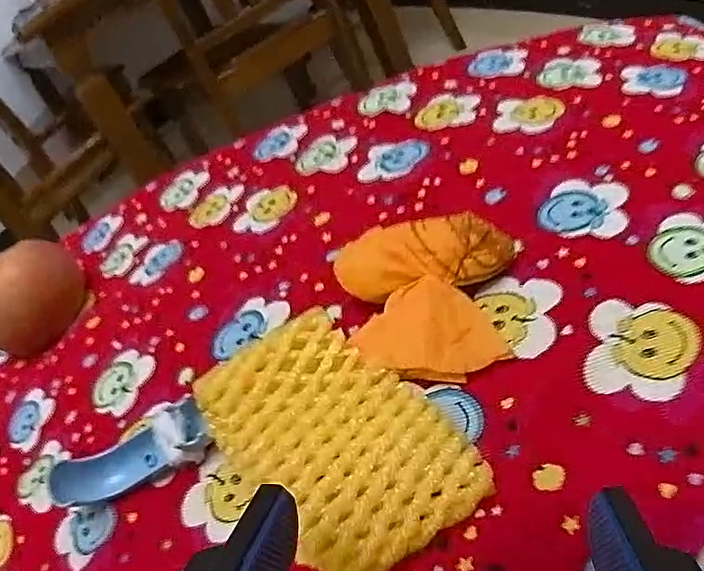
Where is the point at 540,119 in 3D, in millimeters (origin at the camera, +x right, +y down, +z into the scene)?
(92, -86, 271)

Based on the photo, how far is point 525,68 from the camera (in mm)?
316

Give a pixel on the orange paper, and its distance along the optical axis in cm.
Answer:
(429, 289), 18.7 cm

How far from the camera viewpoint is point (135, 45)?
2.05m

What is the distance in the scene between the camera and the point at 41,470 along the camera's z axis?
23.6 centimetres

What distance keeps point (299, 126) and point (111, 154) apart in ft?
3.22

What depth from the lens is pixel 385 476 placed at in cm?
14.7

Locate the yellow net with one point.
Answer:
(350, 455)

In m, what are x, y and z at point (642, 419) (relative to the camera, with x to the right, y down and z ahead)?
(0.080, 0.037, 0.142)

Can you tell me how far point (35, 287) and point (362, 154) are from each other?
0.20m

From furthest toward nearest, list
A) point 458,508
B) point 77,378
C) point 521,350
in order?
point 77,378 > point 521,350 > point 458,508

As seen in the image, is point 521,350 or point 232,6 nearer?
point 521,350

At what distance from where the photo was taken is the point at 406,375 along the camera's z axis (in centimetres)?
18.0

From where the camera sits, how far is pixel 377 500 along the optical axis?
0.14 m

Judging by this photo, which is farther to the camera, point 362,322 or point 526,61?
point 526,61

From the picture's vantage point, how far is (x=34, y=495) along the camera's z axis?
224 millimetres

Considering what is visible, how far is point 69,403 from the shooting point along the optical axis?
264 millimetres

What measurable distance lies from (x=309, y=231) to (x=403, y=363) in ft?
0.37

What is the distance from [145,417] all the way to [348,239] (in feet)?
0.39
